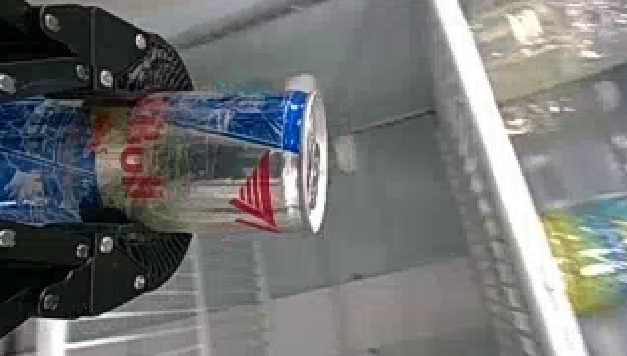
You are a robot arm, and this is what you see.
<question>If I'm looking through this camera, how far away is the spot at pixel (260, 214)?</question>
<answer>The camera is 142mm from the spot at pixel (260, 214).</answer>
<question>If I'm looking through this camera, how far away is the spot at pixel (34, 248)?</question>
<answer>The camera is 107mm from the spot at pixel (34, 248).</answer>
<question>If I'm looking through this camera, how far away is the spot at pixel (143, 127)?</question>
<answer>The camera is 147mm from the spot at pixel (143, 127).</answer>
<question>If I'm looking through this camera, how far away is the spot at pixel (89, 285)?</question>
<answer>The camera is 128mm from the spot at pixel (89, 285).</answer>
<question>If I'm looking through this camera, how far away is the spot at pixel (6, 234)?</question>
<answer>The camera is 99mm from the spot at pixel (6, 234).</answer>
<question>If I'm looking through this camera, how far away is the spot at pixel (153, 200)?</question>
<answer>The camera is 147mm from the spot at pixel (153, 200).</answer>
